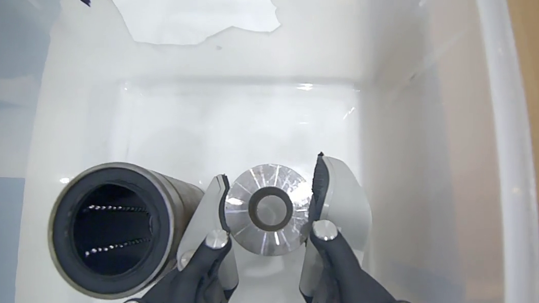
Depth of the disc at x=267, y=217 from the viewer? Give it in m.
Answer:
~0.111 m.
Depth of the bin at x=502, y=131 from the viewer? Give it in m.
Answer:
~0.068 m.
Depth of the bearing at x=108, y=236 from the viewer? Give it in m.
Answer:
~0.105 m.
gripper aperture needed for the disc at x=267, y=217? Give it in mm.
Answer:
~38 mm.
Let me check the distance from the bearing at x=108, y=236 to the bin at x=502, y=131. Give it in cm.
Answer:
~15.1 cm.
